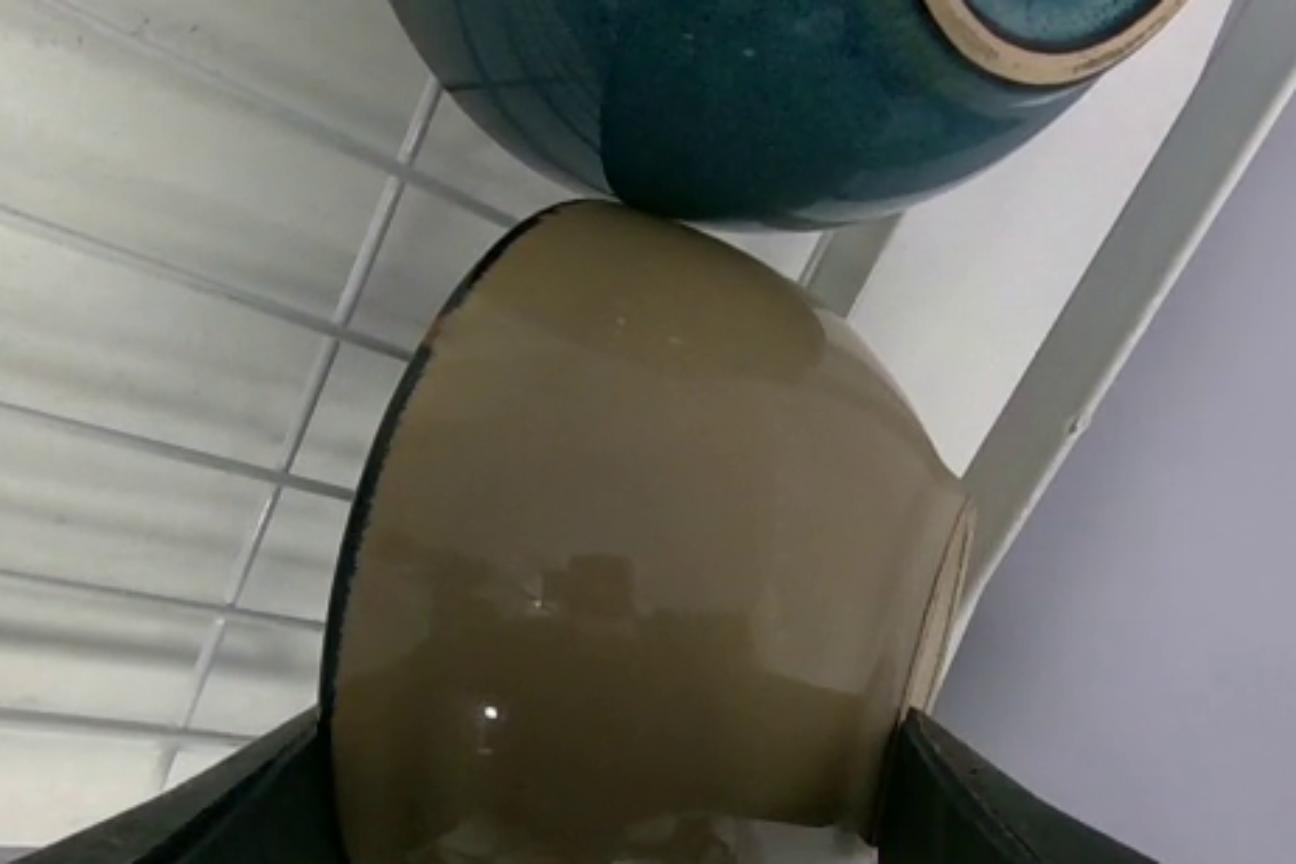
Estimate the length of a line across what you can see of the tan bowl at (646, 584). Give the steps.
Real span ≈ 7.3 cm
Edge pixels: (350, 518), (927, 694)
Span in pixels = √((927 - 350)² + (694 - 518)²) = 603 px
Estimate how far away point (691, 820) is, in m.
0.12
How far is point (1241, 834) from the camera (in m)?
0.36
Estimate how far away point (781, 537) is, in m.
0.12
